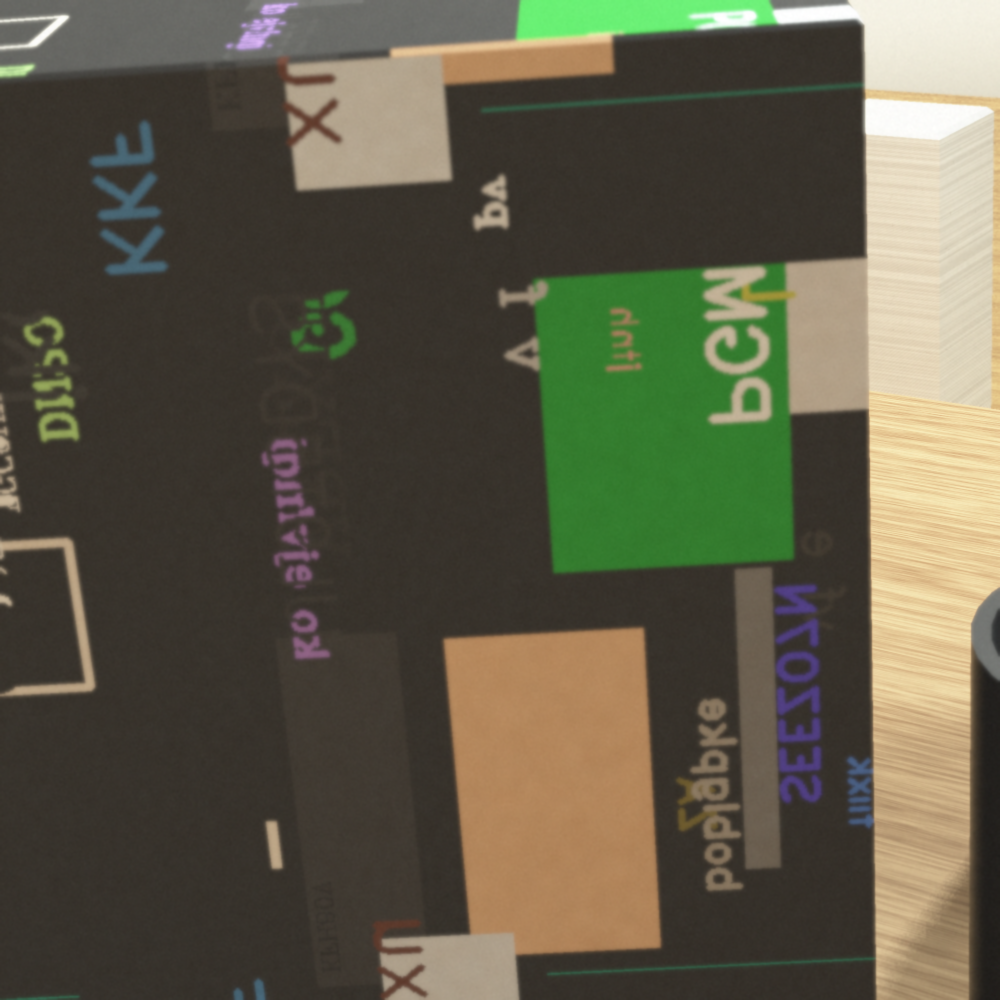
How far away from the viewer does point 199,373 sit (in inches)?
11.88

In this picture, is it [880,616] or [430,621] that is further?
[880,616]

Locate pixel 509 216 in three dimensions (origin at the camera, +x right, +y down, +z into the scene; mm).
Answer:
(1, -37, 293)

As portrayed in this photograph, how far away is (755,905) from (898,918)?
14.5cm

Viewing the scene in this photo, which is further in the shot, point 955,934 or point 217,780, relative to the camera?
point 955,934

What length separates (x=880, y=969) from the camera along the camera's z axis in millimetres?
449

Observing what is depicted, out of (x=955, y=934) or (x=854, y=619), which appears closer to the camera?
(x=854, y=619)

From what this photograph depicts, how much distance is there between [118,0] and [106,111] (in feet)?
0.18

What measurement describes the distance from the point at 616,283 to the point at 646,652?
54mm

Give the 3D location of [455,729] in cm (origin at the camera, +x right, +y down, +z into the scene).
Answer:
(-0.6, 3.3, 32.1)

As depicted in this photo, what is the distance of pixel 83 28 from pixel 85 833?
0.379 ft

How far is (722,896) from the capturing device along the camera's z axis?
1.083 ft

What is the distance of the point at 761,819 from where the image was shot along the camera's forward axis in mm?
325

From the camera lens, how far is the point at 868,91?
5.24 m

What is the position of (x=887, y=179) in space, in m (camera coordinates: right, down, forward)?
(0.294, -0.243, 1.710)

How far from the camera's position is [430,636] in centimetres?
31.6

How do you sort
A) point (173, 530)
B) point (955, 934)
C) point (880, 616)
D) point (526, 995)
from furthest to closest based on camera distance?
1. point (880, 616)
2. point (955, 934)
3. point (526, 995)
4. point (173, 530)

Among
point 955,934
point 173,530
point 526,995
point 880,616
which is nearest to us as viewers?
point 173,530

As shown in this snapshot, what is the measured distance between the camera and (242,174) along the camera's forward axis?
0.29m

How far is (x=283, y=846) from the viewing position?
32.9cm

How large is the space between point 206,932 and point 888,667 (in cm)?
27.7

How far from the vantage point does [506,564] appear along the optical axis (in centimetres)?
31.1
